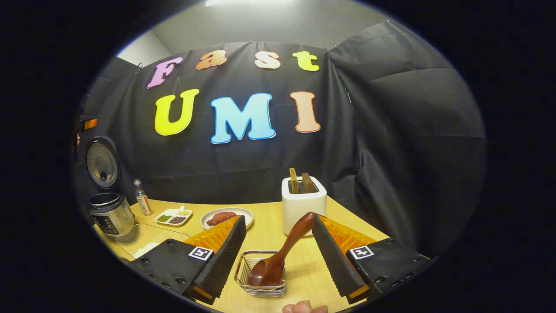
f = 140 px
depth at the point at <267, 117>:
74.1 cm
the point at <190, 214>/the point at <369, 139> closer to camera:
The point at <190, 214>
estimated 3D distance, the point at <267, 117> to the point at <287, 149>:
23.1 cm
